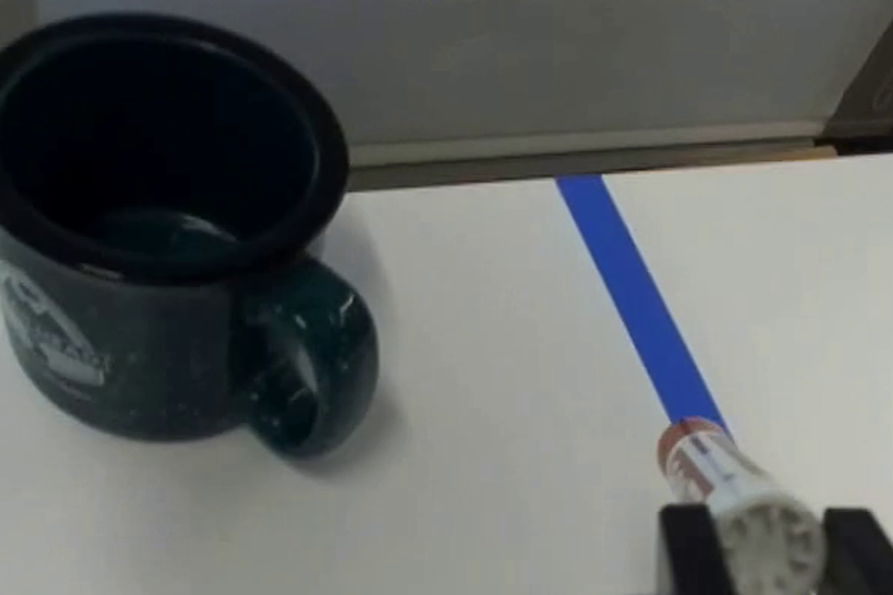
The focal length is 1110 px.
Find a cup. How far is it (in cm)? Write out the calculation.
Position in the image: (147, 136)
Edges: (129, 14), (196, 436)
Apparent span = √((196 − 129)² + (436 − 14)²) = 427 px
Physical span ≈ 12.7 cm
Distance = focal length × physical span ÷ apparent span = 1110 × 12.7 ÷ 427 = 33.0 cm
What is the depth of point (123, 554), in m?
0.341
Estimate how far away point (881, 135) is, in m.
1.899
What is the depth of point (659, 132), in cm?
168.6
